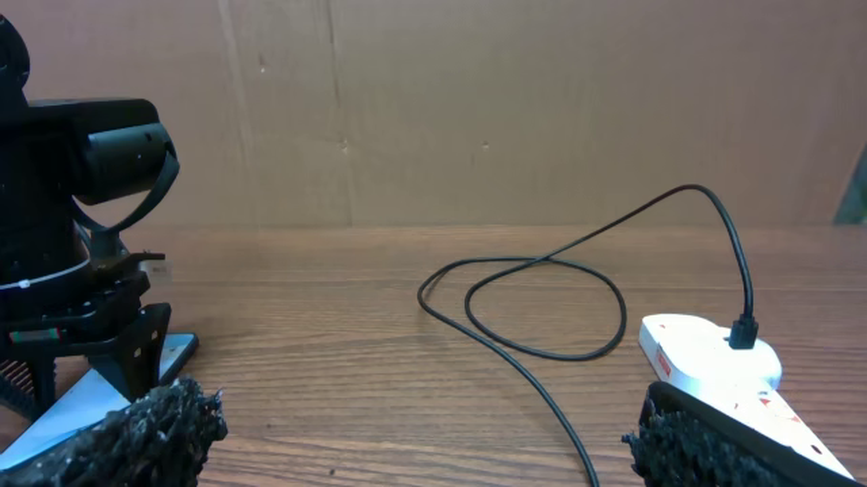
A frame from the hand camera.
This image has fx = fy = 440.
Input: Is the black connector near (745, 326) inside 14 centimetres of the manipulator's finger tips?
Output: no
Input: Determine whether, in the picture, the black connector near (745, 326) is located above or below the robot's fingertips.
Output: above
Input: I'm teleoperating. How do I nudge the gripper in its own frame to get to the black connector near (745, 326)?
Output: 21.2 centimetres right, then 10.3 centimetres down, then 17.4 centimetres forward
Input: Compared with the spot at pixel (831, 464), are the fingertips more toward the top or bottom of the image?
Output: top
